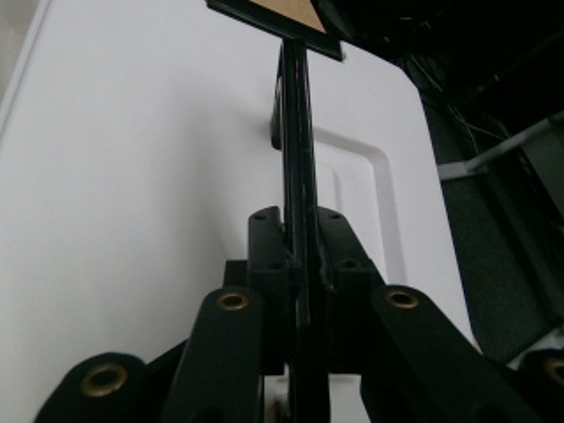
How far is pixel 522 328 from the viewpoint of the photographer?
1.519 metres

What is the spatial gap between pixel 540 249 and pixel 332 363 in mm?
2058

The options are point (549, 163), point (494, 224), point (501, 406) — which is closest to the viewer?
point (501, 406)

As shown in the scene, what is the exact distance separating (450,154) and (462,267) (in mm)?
512

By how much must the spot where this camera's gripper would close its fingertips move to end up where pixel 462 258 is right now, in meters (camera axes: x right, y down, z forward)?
(0.687, 0.173, 1.388)

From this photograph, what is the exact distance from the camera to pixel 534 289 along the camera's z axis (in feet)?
5.410

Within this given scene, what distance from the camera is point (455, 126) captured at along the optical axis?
1.810 metres

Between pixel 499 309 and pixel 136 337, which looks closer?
pixel 136 337

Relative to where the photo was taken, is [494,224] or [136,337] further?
[494,224]

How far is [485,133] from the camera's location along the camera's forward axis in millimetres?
1843

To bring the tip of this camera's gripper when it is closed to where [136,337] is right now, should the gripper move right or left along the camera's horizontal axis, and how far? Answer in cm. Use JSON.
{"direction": "left", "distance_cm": 5.6}

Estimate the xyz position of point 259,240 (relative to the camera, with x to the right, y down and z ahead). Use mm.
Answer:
(-5, 7, 91)

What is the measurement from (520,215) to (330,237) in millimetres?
2024

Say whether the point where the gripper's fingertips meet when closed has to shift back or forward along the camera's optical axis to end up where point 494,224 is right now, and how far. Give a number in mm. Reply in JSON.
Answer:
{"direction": "forward", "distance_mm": 1568}

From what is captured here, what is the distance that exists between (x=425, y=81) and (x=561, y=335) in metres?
1.200

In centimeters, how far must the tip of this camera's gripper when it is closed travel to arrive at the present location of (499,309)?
165.4

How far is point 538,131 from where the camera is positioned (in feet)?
4.740

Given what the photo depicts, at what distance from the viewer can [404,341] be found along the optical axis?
61 millimetres

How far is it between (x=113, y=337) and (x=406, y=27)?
183.7 centimetres

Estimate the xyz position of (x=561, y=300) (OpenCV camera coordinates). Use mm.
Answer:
(1204, 385, 1709)

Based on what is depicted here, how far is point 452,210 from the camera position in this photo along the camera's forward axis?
157.9 cm

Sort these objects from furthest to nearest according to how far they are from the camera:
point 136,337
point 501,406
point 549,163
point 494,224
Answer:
point 494,224
point 549,163
point 136,337
point 501,406

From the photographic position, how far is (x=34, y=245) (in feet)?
0.423

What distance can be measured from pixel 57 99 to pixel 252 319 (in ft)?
0.516

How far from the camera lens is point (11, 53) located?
13.02 inches

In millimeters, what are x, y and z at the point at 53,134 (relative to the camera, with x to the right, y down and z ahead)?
(-99, -33, 160)

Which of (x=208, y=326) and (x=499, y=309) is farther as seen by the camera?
(x=499, y=309)
